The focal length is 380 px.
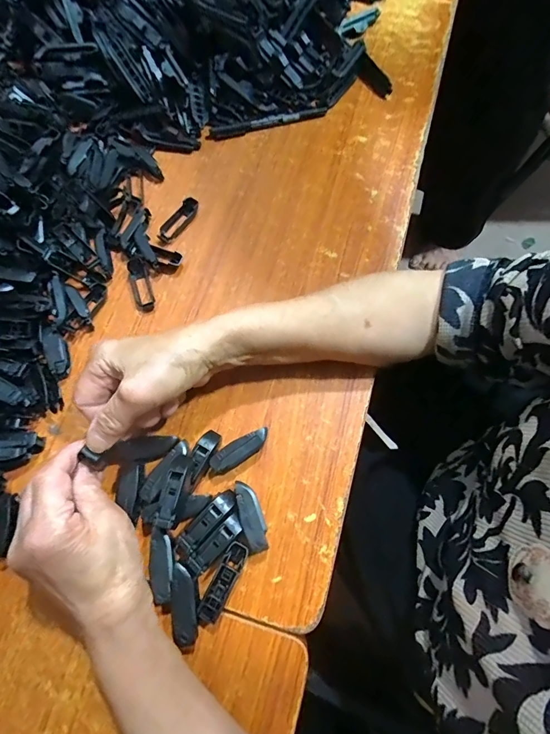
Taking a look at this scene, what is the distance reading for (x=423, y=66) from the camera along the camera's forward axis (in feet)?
1.547

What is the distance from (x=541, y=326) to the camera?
0.244m

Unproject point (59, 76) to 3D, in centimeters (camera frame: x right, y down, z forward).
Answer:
(-24.3, -32.8, 43.3)

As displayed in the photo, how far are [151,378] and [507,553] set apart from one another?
0.261 metres

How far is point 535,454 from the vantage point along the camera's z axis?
24.0cm

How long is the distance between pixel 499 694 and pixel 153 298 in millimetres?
387

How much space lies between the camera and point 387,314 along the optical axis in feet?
0.998

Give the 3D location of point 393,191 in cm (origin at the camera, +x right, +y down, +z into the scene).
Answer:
(12.9, -19.0, 41.4)

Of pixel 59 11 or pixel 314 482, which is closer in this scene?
pixel 314 482

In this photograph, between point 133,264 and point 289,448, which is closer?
point 289,448

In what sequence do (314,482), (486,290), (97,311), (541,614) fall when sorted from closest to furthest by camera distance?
(541,614), (486,290), (314,482), (97,311)

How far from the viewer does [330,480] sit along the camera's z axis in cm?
32.2

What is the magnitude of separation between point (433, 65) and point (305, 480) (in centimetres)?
51.4

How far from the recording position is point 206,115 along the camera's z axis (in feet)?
1.435

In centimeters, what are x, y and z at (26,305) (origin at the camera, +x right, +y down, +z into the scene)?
(-22.7, -5.6, 35.1)

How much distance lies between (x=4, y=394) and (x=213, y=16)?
1.480 ft

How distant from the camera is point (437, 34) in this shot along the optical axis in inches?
18.81

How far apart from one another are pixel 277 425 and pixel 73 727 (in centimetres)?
26.6

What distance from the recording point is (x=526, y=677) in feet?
0.651

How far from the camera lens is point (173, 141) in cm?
44.2

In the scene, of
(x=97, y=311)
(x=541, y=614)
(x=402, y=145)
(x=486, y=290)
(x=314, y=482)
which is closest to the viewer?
(x=541, y=614)

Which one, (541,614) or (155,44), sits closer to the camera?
(541,614)

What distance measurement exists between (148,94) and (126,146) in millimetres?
65
